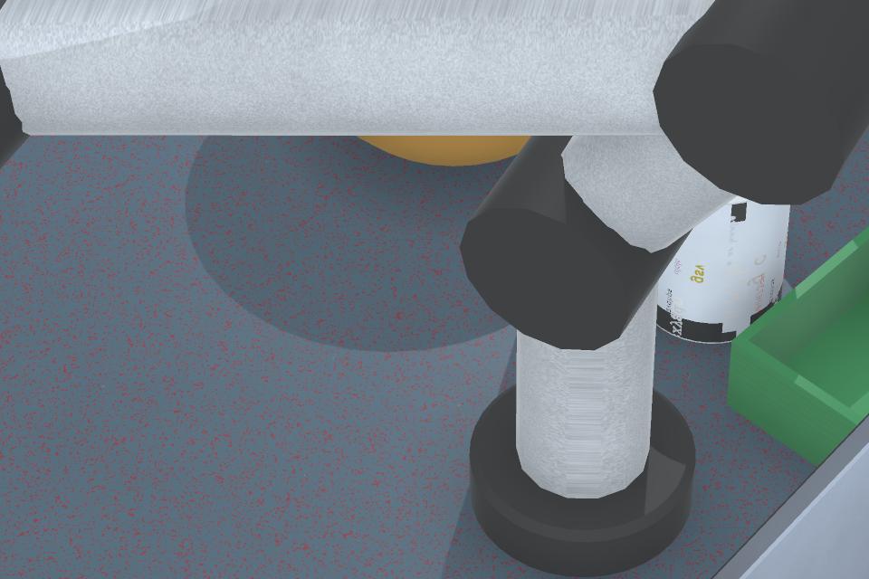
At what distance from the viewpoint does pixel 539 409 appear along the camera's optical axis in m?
1.523

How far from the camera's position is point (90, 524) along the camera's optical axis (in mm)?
1596

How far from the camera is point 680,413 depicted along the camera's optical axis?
1597mm

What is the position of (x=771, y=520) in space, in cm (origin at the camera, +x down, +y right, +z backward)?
(6.9, 10.1, -98.5)

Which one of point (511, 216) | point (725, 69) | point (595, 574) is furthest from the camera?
point (595, 574)

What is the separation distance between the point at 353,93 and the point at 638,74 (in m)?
0.122

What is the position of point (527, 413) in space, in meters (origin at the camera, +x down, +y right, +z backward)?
(0.058, 0.043, -1.537)

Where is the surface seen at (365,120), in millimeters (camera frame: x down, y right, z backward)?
(-70, -29, -1370)

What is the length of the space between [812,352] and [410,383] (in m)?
0.203

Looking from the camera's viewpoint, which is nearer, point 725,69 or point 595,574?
point 725,69

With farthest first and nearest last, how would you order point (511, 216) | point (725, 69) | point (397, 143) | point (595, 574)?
point (397, 143), point (595, 574), point (511, 216), point (725, 69)

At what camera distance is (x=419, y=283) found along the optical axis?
66.95 inches

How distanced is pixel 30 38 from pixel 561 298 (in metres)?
0.255

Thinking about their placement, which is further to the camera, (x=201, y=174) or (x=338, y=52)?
(x=201, y=174)

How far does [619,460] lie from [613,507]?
0.025 meters

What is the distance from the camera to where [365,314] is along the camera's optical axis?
1687 mm

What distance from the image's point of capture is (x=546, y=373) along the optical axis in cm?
150.1

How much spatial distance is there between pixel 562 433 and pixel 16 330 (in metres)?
0.317

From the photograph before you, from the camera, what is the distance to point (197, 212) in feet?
5.699

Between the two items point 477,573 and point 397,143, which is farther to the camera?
point 397,143

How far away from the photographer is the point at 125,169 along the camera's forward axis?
1759mm

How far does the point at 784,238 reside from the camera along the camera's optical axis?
1639mm

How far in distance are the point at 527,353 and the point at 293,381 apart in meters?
0.189
